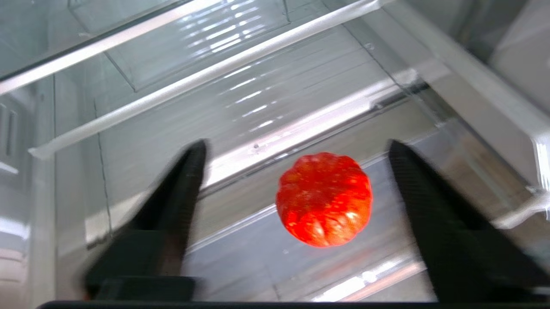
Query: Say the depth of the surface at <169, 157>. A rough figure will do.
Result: about 333 millimeters
